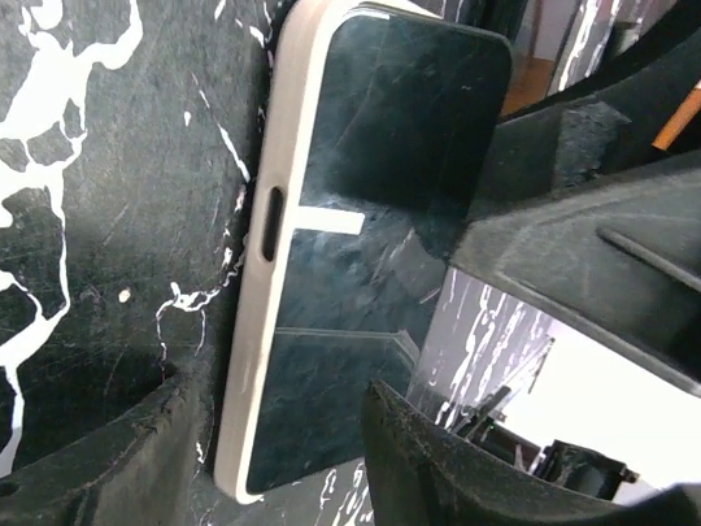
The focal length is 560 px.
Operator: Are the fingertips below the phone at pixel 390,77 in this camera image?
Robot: Yes.
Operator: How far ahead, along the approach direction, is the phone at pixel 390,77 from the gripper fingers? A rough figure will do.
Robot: About 2 in along the axis.
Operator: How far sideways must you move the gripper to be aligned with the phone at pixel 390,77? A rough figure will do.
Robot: I'd say 1 in right.
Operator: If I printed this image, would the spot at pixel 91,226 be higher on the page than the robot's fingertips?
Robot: Yes.
